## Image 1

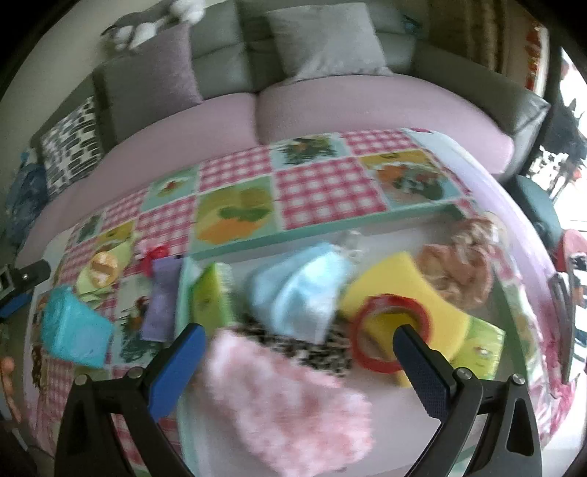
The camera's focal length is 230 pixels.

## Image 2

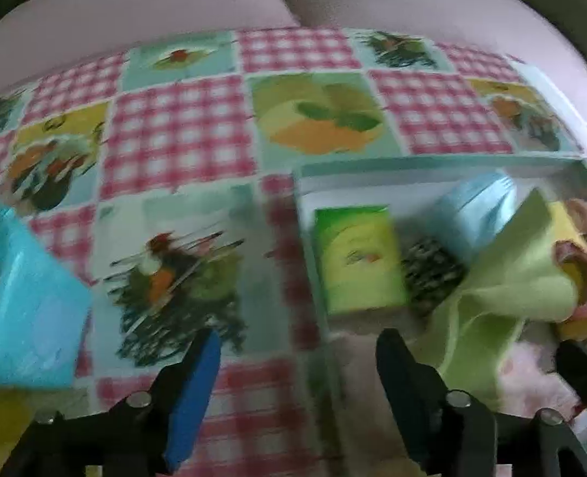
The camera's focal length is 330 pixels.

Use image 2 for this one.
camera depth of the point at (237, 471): 14.7 centimeters
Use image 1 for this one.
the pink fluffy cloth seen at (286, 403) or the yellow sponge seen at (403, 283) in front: the pink fluffy cloth
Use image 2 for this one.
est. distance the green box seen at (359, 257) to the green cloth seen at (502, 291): 7.8 centimeters
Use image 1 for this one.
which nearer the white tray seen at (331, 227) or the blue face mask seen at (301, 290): the blue face mask
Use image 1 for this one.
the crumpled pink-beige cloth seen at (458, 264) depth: 15.6 centimeters
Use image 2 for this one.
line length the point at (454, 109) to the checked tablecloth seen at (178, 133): 25.8 centimeters
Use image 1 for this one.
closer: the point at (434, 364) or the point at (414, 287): the point at (434, 364)
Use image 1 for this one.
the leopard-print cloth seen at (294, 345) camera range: 15.4 centimeters
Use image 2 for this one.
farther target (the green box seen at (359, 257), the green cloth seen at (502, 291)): the green box
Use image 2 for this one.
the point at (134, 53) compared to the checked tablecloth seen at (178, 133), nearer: the checked tablecloth seen at (178, 133)
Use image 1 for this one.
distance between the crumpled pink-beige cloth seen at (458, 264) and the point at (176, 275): 27.9 centimeters
